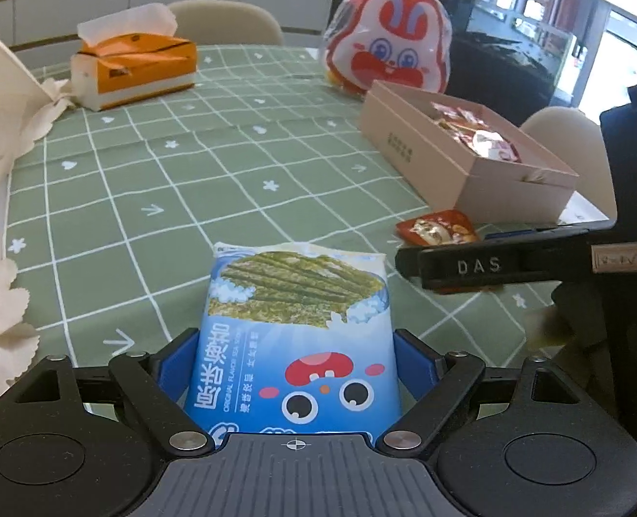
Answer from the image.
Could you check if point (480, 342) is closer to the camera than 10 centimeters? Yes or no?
No.
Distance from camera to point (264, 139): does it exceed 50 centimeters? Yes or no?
No.
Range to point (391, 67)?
50.4 centimeters or so.
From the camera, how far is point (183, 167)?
The depth is 28.3 centimeters.
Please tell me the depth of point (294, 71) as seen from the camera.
Its depth is about 58.1 centimeters.
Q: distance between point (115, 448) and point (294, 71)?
Estimated: 64.2 centimeters.
